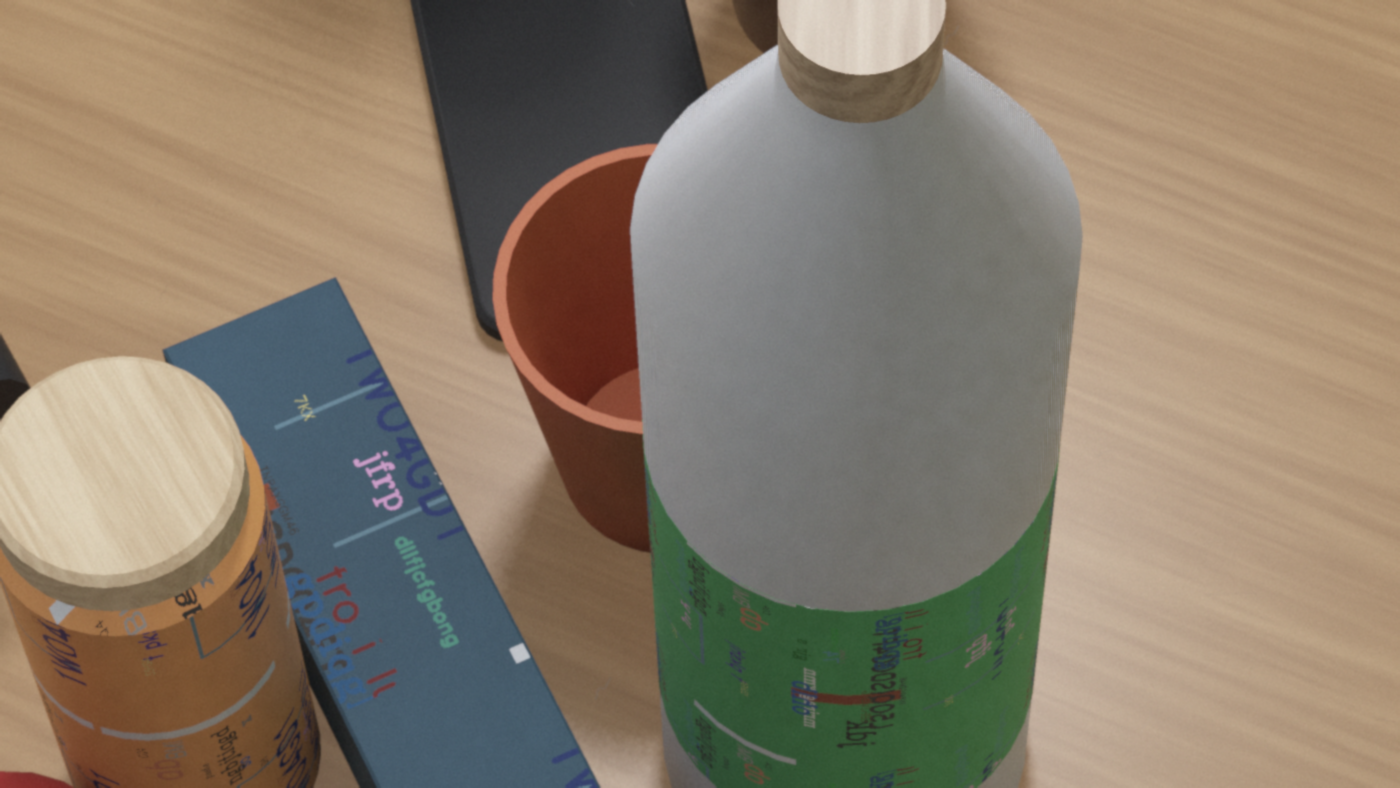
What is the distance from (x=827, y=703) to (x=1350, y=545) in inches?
7.66

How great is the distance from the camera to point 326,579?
1027 millimetres

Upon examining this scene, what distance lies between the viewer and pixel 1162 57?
44.89 inches

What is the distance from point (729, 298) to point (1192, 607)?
0.279 m

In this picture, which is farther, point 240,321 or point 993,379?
point 240,321

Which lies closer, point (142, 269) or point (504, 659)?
point (504, 659)

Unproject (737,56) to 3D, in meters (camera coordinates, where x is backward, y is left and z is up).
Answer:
(-1.143, -0.010, 0.089)

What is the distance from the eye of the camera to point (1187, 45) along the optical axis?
1142 millimetres

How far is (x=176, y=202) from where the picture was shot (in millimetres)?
1124

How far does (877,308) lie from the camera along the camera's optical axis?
0.808 metres

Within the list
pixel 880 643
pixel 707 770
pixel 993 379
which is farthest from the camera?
pixel 707 770

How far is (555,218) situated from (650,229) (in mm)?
196

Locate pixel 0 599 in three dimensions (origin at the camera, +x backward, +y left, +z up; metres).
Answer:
(-1.069, 0.172, -0.051)

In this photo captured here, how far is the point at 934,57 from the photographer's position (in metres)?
0.777

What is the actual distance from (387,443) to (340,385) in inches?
0.79

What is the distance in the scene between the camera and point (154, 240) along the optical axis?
111.9 centimetres

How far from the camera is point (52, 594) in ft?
2.989
